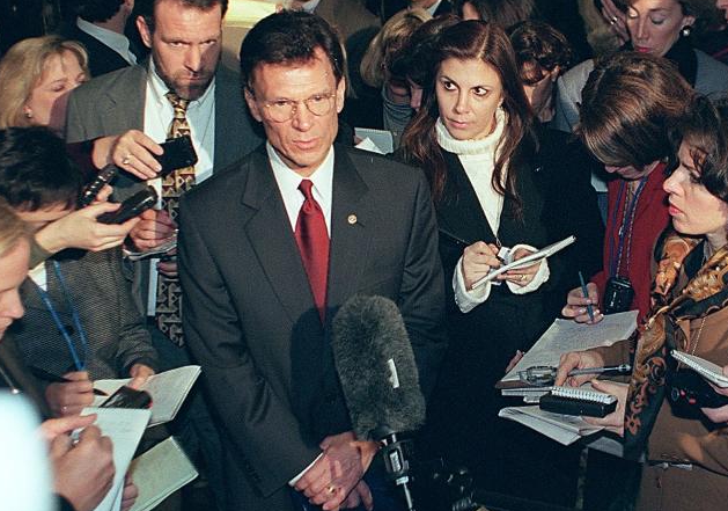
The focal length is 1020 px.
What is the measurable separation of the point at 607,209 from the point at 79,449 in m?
2.09

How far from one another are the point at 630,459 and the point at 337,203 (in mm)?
945

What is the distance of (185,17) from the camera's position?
10.3 feet

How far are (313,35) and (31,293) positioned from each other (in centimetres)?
100

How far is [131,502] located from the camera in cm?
229

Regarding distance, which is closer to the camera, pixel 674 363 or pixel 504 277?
pixel 674 363

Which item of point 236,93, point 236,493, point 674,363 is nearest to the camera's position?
point 674,363

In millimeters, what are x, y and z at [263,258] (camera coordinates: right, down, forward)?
(-248, 8, 2528)

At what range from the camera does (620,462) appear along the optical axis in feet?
9.13

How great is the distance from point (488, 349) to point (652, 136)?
774 millimetres

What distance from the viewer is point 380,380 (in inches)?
71.3

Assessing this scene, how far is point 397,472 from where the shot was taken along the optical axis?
1697 mm

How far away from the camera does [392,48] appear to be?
4145 mm

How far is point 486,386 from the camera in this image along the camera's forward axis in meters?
3.01

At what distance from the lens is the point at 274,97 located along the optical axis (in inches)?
101

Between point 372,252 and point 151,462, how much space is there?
29.2 inches

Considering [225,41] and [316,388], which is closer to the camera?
[316,388]

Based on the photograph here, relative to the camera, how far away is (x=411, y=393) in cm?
180

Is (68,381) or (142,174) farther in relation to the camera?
(142,174)

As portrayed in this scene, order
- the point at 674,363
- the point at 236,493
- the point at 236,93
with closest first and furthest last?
the point at 674,363, the point at 236,493, the point at 236,93

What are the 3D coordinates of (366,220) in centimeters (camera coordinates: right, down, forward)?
(1, -9, 260)

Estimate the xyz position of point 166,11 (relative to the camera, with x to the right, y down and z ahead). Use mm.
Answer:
(-610, -753, 3159)

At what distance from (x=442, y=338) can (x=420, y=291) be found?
0.48ft
